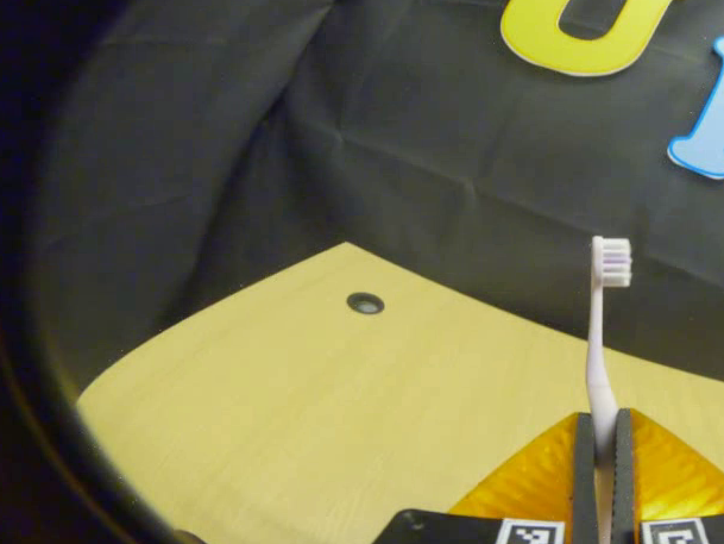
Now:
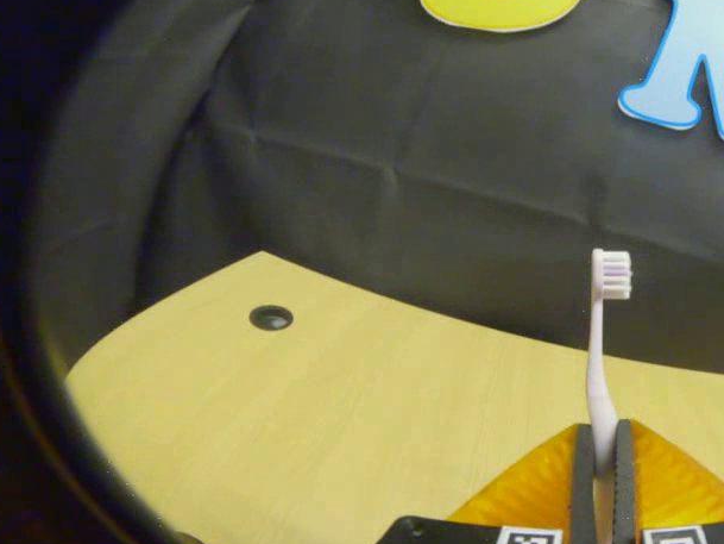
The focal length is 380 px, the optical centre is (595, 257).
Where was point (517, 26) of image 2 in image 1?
[588, 72]
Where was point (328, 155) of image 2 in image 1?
[414, 167]
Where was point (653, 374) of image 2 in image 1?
[667, 376]
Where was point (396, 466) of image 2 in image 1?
[471, 424]
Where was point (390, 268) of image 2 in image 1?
[461, 268]
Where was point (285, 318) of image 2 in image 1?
[377, 305]
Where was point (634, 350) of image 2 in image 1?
[655, 355]
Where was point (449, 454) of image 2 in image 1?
[511, 418]
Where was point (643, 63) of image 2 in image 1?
[691, 117]
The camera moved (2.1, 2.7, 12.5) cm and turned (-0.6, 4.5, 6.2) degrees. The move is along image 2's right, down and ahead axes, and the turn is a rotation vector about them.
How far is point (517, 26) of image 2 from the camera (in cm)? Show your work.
Match in image 1: (588, 72)
Lens distortion: too large to triangulate
Depth by eye ≈ 43.4 cm
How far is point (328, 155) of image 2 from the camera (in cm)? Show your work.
Match in image 1: (414, 167)
Lens distortion: too large to triangulate
Depth by eye ≈ 47.1 cm
